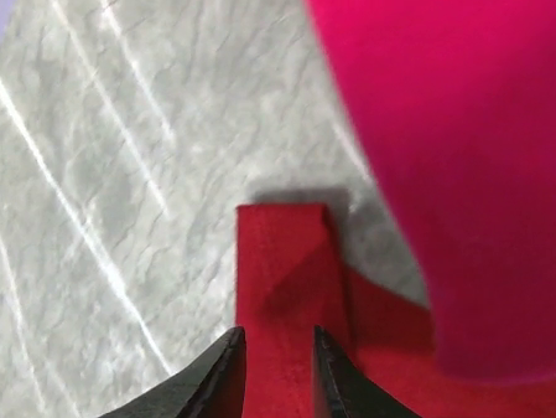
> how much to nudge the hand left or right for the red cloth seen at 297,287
0.6 centimetres to the right.
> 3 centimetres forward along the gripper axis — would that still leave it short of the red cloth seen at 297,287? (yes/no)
No.
